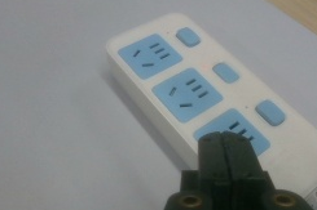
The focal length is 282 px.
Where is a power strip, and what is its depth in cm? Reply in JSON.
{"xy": [181, 92], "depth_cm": 18.4}
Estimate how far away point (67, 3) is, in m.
0.262
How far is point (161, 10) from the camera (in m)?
0.268
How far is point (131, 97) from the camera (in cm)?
21.0
